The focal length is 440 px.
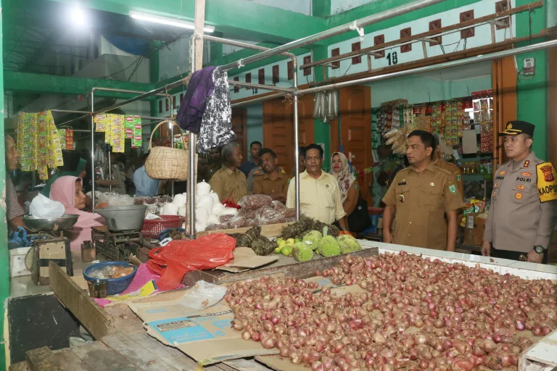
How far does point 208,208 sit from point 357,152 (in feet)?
14.0

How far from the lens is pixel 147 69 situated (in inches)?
491

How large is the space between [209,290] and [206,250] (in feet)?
1.47

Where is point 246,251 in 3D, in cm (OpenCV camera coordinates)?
(-23, 47, 313)

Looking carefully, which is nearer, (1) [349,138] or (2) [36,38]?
(1) [349,138]

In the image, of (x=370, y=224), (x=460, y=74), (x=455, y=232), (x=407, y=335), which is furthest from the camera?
(x=460, y=74)

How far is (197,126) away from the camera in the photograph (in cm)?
340

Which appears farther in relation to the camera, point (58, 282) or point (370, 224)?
point (370, 224)

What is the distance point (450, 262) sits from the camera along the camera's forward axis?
316cm

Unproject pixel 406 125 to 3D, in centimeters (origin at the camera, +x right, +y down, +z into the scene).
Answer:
(205, -96, 702)

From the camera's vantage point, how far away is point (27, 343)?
307 cm

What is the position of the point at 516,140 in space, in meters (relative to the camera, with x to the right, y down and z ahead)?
(2.21, -0.42, 4.07)

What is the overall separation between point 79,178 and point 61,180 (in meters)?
0.18

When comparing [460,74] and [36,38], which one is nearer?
[460,74]

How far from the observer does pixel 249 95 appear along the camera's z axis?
931 centimetres

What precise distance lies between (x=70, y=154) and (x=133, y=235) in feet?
25.7

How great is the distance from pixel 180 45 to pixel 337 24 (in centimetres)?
521

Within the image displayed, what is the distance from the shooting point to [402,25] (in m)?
6.39

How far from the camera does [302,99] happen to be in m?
8.22

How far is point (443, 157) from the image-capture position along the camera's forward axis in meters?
7.04

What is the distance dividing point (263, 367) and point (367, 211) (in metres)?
5.03

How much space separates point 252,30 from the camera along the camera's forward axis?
717cm

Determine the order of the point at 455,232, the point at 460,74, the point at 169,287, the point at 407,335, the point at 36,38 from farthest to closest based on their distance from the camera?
the point at 36,38
the point at 460,74
the point at 455,232
the point at 169,287
the point at 407,335
